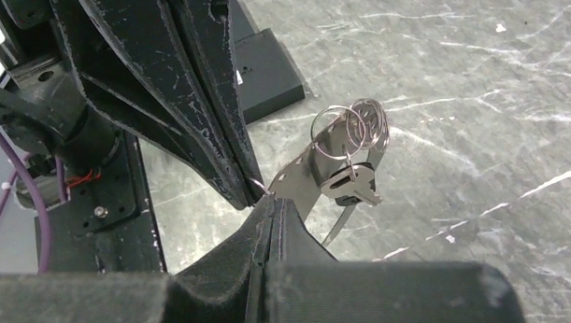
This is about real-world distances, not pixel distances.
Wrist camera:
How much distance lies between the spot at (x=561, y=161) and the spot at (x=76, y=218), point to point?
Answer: 48.6 cm.
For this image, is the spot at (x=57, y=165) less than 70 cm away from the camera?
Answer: Yes.
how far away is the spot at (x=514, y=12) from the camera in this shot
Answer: 45.9 cm.
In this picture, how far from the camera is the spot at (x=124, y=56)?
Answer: 11.5 cm.
